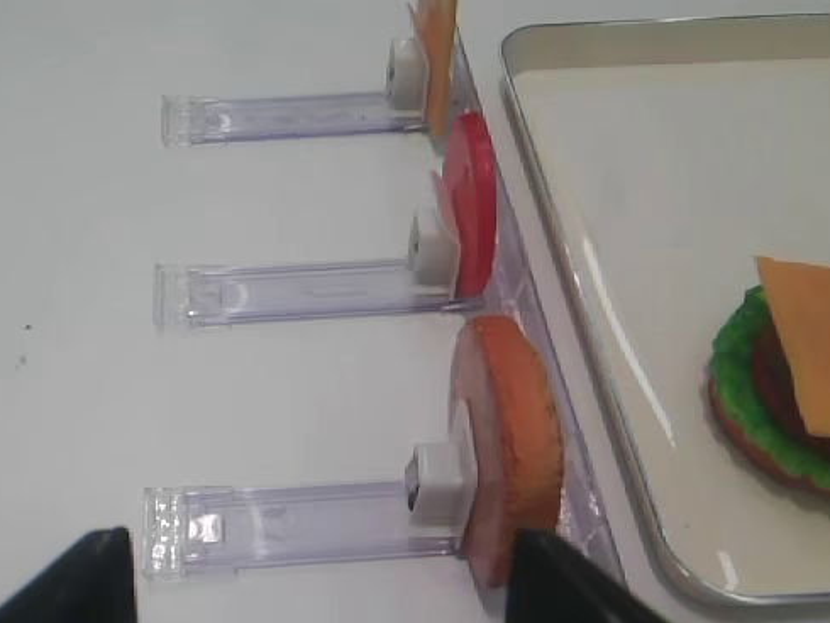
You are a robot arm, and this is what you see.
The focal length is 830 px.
To reach the cheese, the hand has to go right.
To point right at the tray near (688, 144), I need to shift 21.4 cm to the right and 1.6 cm up.
Measured from the camera, the tray near (688, 144) is 47.3 cm away.
The along-axis distance from the fingertips to the cheese works out to 22.2 cm.
